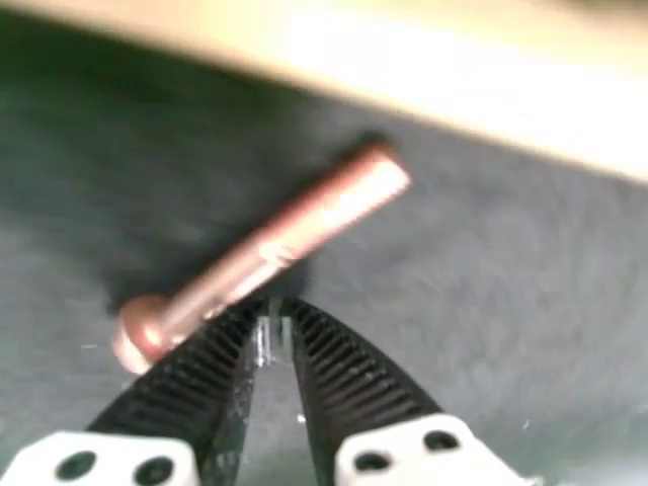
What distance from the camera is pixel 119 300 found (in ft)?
0.40

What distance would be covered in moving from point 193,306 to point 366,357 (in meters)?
0.05

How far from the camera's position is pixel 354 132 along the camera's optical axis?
102mm

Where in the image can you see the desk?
[506, 305]

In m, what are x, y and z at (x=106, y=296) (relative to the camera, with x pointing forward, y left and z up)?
(0.122, 0.058, -0.014)

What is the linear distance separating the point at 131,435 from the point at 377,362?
0.164 ft

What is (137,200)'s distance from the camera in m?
0.11

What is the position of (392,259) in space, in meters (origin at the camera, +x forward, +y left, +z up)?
(0.132, -0.019, -0.005)

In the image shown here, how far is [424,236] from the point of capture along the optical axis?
0.13 m

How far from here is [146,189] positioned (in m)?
0.10

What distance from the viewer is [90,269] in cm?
11.6

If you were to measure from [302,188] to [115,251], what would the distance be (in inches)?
1.92

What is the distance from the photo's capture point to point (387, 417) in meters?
0.09

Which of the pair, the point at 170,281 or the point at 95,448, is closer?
the point at 95,448

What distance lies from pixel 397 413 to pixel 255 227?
5.5 centimetres

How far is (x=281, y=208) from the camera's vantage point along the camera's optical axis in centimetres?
11.2

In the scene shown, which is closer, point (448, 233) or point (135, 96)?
point (135, 96)

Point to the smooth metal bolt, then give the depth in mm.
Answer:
[262, 254], 112 mm
